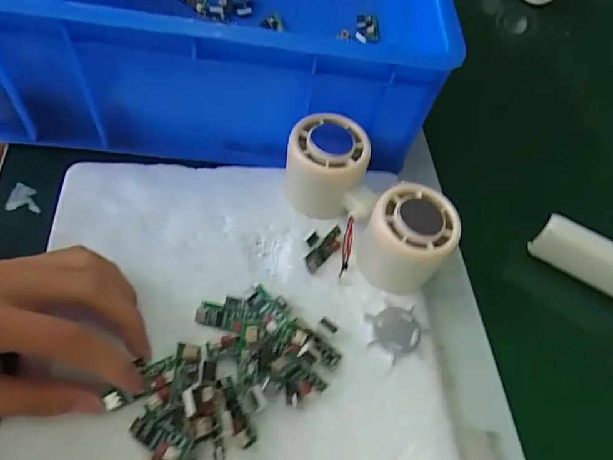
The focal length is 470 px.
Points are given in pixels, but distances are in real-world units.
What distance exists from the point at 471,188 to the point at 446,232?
1.261 meters

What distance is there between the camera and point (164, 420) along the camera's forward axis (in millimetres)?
250

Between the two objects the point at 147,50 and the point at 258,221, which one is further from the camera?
the point at 258,221

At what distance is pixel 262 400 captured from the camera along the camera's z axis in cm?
26.2

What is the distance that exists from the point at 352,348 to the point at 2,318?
188 mm

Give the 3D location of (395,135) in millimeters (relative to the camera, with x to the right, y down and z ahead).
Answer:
(70, -74, 365)

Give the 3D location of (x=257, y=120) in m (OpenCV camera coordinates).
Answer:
(-0.036, -0.080, 0.348)

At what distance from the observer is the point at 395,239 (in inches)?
11.08

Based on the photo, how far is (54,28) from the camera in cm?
27.7

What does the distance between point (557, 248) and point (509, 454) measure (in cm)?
15.8

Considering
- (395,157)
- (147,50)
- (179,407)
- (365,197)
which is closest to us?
(179,407)

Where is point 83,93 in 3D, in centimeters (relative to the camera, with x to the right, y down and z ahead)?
(-14.9, -9.1, 32.1)

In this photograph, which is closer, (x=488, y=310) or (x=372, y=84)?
(x=372, y=84)

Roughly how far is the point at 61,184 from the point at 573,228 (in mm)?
374

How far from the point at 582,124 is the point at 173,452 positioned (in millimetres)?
1280

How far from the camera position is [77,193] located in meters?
0.337

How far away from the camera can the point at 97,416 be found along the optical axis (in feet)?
0.826

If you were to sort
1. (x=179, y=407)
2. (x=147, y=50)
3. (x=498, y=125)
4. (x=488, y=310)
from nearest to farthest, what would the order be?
(x=179, y=407)
(x=147, y=50)
(x=488, y=310)
(x=498, y=125)

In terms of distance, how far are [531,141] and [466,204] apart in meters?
0.337

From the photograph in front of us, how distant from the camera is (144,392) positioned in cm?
25.9

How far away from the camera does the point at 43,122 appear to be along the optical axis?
34.4 cm

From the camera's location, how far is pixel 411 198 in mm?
296
